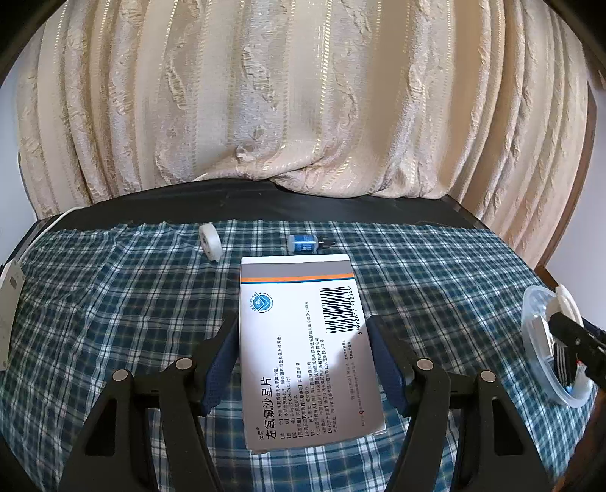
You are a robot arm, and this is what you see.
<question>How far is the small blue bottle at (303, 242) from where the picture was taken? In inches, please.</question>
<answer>11.0 inches</answer>
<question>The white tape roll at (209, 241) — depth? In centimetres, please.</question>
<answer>23.7 centimetres</answer>
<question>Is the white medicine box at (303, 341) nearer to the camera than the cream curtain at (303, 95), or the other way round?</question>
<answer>the white medicine box</answer>
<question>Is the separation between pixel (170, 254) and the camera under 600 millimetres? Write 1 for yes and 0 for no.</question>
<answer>1</answer>
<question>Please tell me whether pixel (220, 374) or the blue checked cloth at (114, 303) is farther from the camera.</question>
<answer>the blue checked cloth at (114, 303)</answer>
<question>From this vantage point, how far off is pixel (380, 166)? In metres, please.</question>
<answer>0.380 metres</answer>
